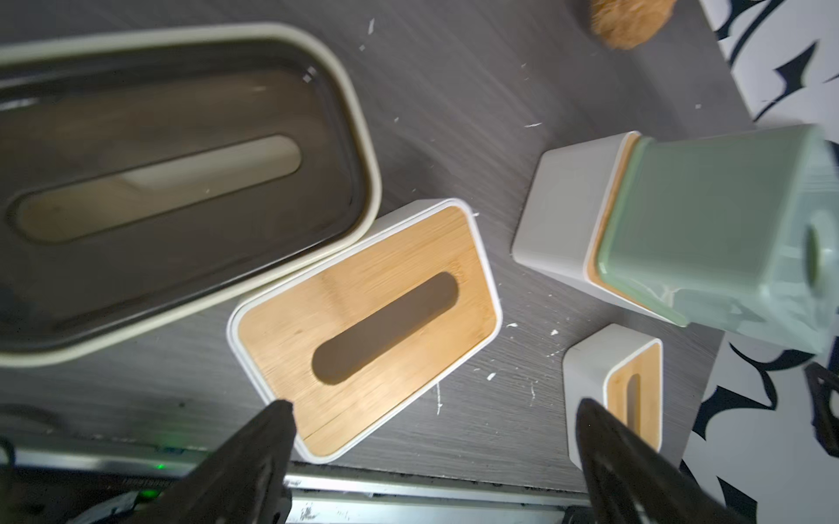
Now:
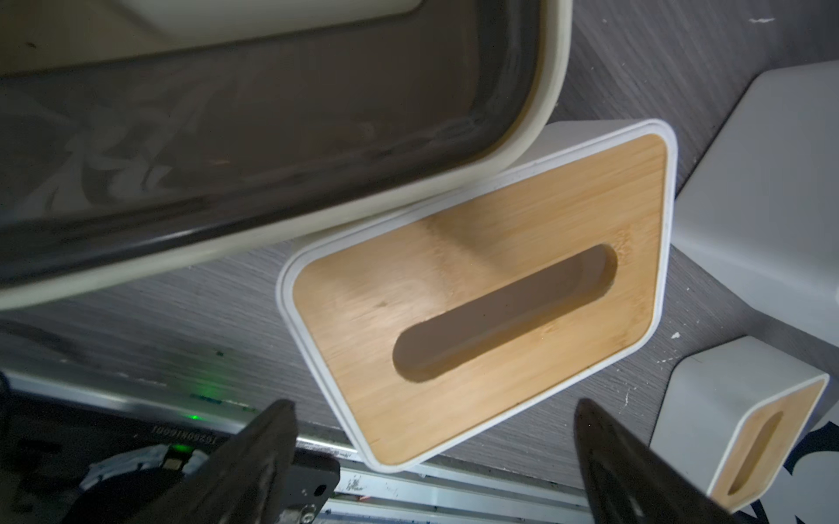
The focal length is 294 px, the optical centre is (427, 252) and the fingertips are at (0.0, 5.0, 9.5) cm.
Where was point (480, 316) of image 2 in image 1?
[370, 331]
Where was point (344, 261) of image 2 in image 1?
[269, 307]
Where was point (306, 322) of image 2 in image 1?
[248, 350]
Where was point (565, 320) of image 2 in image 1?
[432, 325]
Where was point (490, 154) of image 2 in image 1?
[348, 234]
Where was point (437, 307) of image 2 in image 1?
[338, 328]
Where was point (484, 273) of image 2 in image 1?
[366, 301]
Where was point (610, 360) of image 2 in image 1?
[475, 348]
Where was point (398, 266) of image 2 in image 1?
[305, 305]
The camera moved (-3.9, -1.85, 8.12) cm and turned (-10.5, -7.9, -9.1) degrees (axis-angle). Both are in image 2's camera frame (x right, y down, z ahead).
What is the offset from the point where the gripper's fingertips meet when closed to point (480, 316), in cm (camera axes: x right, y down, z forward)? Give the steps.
In image 1: (370, 331)
Lens distortion: small
With the camera's turn undone = (370, 331) rotated by (10.5, 7.9, 9.1) degrees = (405, 268)
Shift in x = 405 − 480 = -75 px
Pixels from centre = 405 − 427 = -22 px
Depth = (focal length × move right − pixels from centre × move ahead) / shift = (294 × (-3.9) − (-22) × 8.12) / (-75) = (-1146.6 − (-178.64)) / (-75) = -967.96 / (-75) = 12.9 cm
Right of the camera ≈ 2.3 cm
Down from the camera ≈ 2.6 cm
Offset = (right, down, depth) − fingertips = (2.3, 2.6, 12.9) − (0.0, 5.0, 9.5) = (2.3, -2.4, 3.4) cm
Would the fingertips close on that exact spot? no
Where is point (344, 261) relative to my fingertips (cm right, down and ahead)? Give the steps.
In image 1: (269, 307)
Lens distortion: small, but non-square pixels can throw off triangulation
Depth ≈ 10.2 cm
Right of the camera = (x − centre x) × depth / focal length = (344 − 427) × 10.2 / 294 = -2.9 cm
Down from the camera = (y − centre y) × depth / focal length = (261 − 252) × 10.2 / 294 = 0.3 cm
Offset = (right, down, depth) − fingertips = (-2.9, 0.3, 10.2) − (0.0, 5.0, 9.5) = (-2.9, -4.7, 0.7) cm
Would the fingertips close on that exact spot? no
